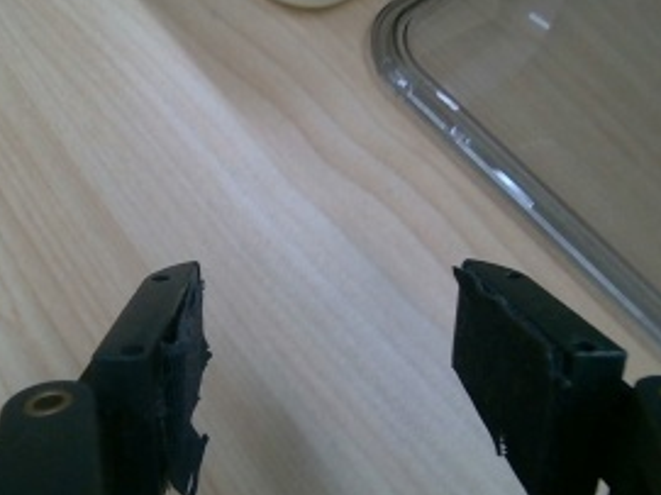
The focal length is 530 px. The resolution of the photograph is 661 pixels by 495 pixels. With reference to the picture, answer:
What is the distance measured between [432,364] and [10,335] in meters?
0.121

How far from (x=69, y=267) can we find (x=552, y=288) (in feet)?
0.510

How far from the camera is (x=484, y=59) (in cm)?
21.9

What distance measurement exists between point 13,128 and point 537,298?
0.154 metres

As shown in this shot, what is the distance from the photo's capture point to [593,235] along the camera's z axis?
7.87 inches

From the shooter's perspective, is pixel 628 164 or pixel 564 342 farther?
pixel 628 164

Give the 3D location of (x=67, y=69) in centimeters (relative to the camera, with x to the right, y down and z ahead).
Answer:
(-8.7, -5.9, 16.9)

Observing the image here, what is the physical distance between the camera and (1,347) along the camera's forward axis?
13.2cm

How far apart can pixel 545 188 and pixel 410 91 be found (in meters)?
0.061

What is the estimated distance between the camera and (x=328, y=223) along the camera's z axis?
17.3 cm

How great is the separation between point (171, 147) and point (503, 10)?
15.7 centimetres

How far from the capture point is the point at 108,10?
0.182 metres

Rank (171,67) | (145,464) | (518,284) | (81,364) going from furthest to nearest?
(171,67), (81,364), (518,284), (145,464)

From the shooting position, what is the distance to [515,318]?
82mm

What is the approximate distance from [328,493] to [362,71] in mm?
146

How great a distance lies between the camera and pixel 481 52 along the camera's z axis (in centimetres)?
22.0

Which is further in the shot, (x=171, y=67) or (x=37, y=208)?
(x=171, y=67)

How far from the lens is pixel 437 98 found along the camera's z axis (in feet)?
0.664

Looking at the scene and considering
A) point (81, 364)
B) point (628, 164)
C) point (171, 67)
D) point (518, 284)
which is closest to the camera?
point (518, 284)

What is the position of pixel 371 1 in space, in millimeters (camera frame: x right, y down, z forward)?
(16, -99, 217)

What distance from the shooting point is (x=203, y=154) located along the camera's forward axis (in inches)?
6.70

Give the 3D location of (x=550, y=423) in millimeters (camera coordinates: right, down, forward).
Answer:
(29, 24, 73)
